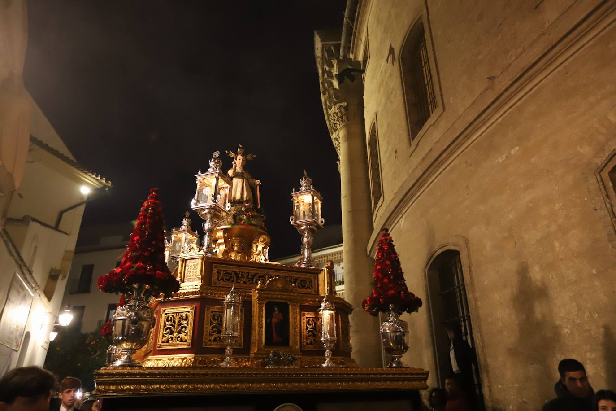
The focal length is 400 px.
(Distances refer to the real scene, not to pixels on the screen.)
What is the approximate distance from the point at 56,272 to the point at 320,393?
1211 centimetres

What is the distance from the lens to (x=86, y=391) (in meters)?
18.9

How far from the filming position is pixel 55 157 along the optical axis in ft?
38.5

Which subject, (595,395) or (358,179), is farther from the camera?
(358,179)

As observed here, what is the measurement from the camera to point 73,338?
2222 cm

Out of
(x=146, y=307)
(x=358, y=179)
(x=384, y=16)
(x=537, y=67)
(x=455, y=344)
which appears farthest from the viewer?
(x=358, y=179)

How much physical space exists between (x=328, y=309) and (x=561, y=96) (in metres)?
3.84

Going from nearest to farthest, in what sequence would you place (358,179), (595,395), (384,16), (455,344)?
(595,395) < (455,344) < (384,16) < (358,179)

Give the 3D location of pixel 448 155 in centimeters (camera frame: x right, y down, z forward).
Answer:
(252, -89, 718)

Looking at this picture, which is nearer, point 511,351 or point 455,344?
point 511,351

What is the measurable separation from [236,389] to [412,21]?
911 cm

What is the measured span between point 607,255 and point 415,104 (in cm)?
665

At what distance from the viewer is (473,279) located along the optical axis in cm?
613

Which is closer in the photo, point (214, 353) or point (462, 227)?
point (214, 353)

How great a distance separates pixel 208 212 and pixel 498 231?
15.6 ft

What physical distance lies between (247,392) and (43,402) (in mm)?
1881

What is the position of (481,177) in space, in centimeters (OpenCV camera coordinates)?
(267, -42, 614)

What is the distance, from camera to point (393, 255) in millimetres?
5770

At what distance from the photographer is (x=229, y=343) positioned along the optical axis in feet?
15.5

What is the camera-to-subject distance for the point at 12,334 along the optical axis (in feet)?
30.8

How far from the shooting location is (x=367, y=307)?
5.53 meters

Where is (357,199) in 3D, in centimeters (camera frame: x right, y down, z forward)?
(170, -21, 1386)

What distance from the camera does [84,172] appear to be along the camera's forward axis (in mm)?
13312
